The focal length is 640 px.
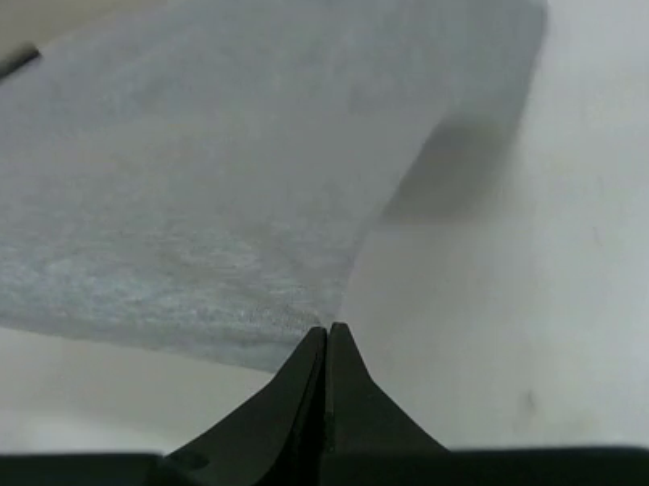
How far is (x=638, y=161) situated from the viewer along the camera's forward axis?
0.398 meters

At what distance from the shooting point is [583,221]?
0.405m

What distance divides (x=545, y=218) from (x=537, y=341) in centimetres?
8.4

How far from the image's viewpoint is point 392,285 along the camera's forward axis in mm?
464

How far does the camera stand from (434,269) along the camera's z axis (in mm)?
451

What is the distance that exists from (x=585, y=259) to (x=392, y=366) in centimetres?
14.9

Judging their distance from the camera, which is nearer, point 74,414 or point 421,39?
point 421,39

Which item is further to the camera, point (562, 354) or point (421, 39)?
point (421, 39)

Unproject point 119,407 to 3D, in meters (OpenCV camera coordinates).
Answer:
(-0.183, 0.148, 0.572)

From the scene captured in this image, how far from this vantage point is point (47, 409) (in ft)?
2.051

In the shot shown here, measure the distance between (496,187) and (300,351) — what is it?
1.143 ft

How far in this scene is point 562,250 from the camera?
0.406 meters

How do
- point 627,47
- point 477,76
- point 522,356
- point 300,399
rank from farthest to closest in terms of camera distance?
point 477,76 > point 627,47 > point 522,356 > point 300,399

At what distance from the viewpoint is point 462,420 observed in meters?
0.405

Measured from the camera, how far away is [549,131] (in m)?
0.438

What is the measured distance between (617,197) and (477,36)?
16.5 centimetres

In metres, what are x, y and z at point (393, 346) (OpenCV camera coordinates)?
(0.050, 0.074, 0.448)

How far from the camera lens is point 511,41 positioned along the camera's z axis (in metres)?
0.469

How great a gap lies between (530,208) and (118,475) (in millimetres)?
423

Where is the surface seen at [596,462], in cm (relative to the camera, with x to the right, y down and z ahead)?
(1.4, 1.2, 3.3)

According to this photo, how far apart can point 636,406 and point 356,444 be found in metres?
0.333

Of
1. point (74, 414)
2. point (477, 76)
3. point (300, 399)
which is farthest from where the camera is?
point (74, 414)

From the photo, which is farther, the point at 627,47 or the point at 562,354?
the point at 627,47
